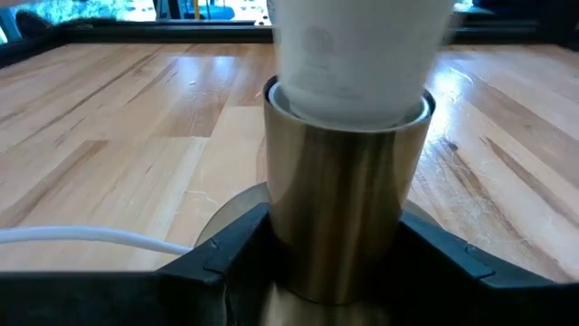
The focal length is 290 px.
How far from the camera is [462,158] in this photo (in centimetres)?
18.5

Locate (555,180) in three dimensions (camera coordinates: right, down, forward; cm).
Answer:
(15.1, 0.9, 16.6)

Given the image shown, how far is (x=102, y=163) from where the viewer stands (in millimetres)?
183

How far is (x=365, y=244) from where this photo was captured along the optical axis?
7.9 cm

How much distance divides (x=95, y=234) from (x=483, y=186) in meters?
0.200

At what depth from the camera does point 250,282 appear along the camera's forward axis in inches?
2.96

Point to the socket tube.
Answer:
[344, 208]

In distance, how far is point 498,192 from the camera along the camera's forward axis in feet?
0.517

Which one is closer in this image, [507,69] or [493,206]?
[493,206]

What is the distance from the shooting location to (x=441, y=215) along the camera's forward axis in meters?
0.144

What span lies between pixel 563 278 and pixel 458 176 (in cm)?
6.7

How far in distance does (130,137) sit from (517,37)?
529 millimetres

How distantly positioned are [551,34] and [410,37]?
0.546 metres

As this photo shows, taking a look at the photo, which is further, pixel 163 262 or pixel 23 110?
pixel 23 110

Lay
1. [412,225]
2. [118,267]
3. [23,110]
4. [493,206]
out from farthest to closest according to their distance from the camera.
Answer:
[23,110] → [493,206] → [118,267] → [412,225]

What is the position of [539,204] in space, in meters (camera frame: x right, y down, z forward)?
(0.128, 0.021, 0.150)

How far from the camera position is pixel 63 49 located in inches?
16.91

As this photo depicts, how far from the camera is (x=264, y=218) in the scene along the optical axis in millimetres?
90
